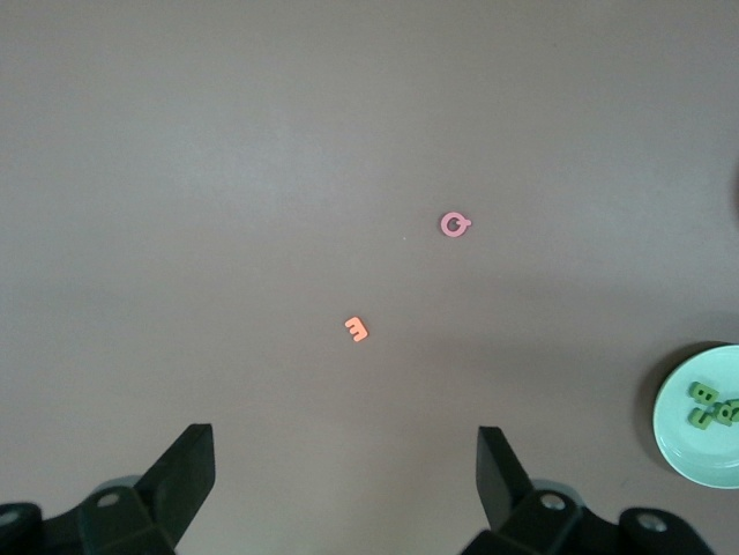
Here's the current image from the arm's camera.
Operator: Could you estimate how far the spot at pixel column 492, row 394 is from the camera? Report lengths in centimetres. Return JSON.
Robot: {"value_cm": 62.8}
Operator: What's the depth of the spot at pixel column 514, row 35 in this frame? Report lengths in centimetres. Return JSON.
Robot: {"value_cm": 56.2}
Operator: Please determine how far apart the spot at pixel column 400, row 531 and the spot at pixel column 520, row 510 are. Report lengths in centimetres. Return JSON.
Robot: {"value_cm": 64.8}
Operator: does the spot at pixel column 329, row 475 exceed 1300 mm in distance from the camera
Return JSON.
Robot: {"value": false}
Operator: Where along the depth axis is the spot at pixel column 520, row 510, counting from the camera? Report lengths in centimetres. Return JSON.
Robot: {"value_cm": 10.5}
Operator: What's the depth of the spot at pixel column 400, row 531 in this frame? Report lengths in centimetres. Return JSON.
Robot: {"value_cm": 66.8}
